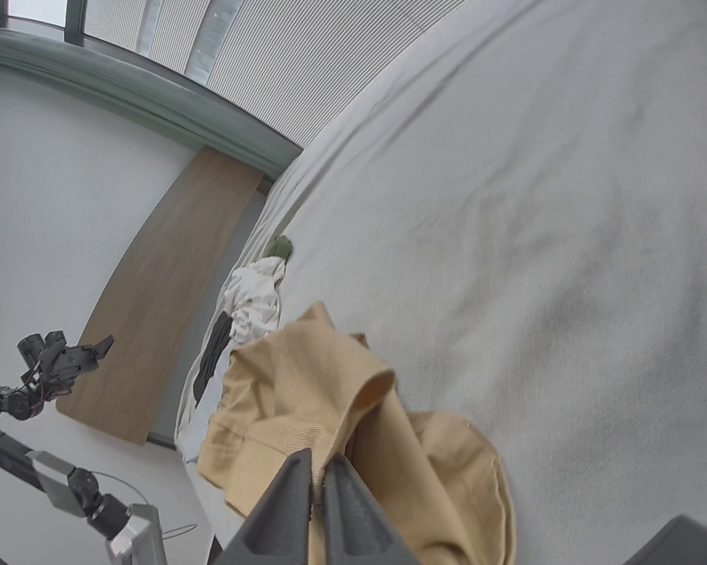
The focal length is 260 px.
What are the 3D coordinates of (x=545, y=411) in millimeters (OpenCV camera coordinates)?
(102, 62, 111)

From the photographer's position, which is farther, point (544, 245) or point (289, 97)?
point (289, 97)

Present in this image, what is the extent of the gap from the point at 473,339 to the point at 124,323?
3.853 ft

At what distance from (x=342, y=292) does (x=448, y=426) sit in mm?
226

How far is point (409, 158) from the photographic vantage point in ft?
1.176

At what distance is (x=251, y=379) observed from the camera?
0.327 m

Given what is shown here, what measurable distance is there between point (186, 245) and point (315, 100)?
0.933 metres

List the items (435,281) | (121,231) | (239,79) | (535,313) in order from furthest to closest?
(239,79)
(121,231)
(435,281)
(535,313)

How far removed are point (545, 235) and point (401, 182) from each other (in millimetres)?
221

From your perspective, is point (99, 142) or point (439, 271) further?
point (99, 142)

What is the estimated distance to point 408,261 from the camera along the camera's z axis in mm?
263

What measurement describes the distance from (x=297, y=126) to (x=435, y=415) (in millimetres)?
1491

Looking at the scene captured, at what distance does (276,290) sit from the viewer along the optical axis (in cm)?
55.4

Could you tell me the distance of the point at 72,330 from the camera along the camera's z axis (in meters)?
0.676

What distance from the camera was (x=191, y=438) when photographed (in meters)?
0.452

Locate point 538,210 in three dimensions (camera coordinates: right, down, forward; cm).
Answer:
(13.4, -5.4, 17.1)

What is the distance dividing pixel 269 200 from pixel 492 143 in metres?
1.180

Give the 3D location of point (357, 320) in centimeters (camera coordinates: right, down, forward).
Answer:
(0.4, 4.1, 28.3)

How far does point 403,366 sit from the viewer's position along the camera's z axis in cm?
20.4

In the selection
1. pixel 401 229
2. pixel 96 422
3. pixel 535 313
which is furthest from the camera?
pixel 96 422

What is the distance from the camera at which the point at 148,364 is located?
80.7 centimetres

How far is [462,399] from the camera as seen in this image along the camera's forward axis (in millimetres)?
152

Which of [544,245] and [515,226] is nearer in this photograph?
[544,245]
